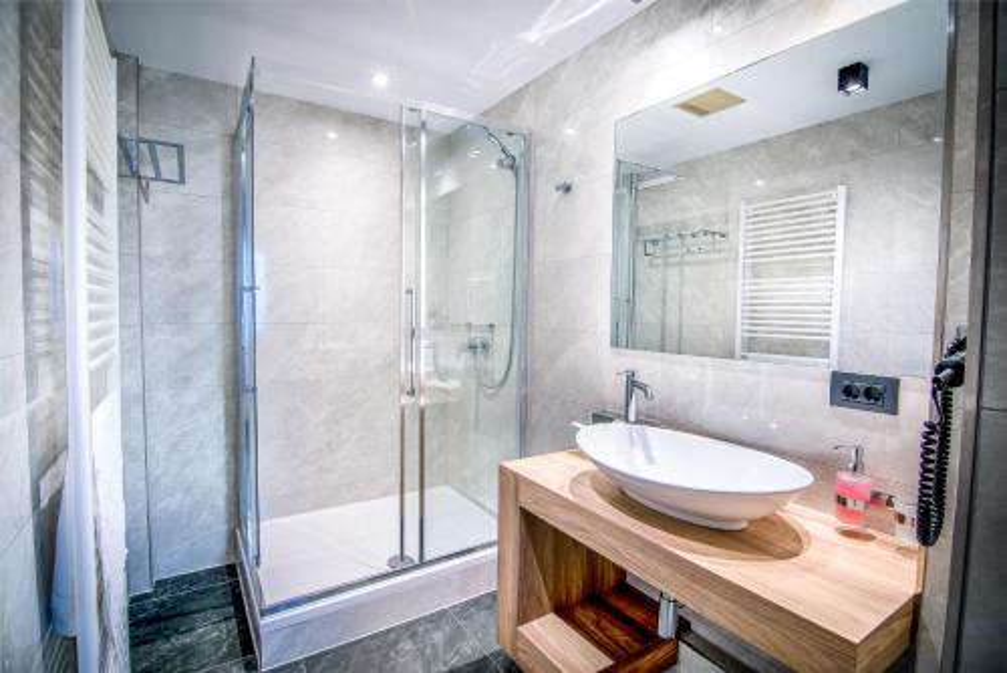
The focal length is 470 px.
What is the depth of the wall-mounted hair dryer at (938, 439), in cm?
74.2
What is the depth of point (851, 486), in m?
1.09
